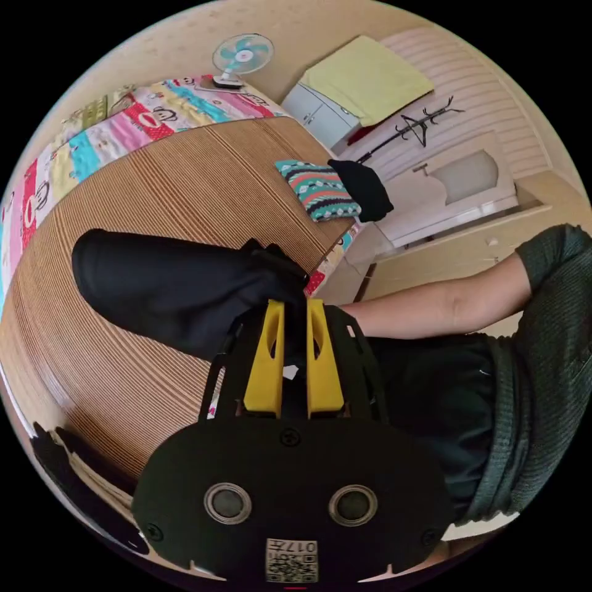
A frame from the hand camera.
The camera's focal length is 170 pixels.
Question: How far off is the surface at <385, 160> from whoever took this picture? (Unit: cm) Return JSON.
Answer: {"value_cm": 132.9}

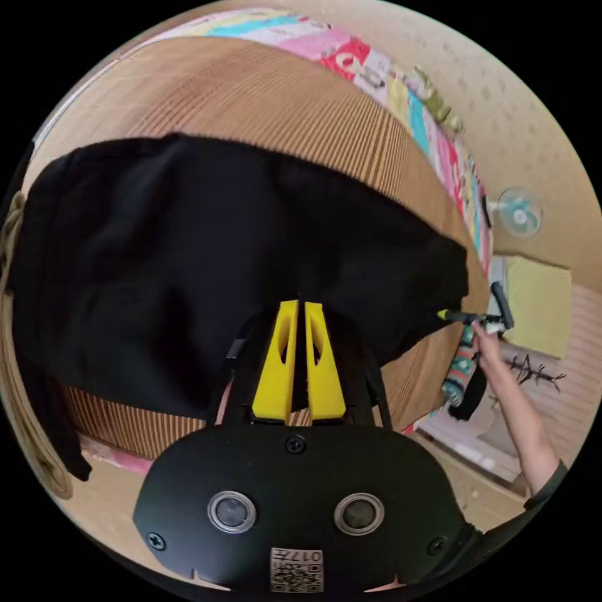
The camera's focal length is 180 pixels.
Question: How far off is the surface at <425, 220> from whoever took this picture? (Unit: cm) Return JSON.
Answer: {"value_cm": 30.4}

